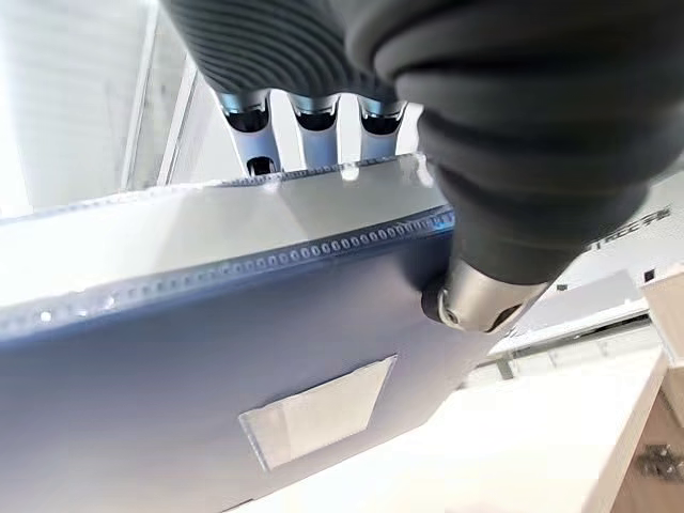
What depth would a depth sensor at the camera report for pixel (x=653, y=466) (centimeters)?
41.5 cm
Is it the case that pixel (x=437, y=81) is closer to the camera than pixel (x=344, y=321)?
Yes
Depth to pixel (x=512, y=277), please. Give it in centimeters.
8.6 cm
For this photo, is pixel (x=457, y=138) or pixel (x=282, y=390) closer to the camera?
Pixel (x=457, y=138)
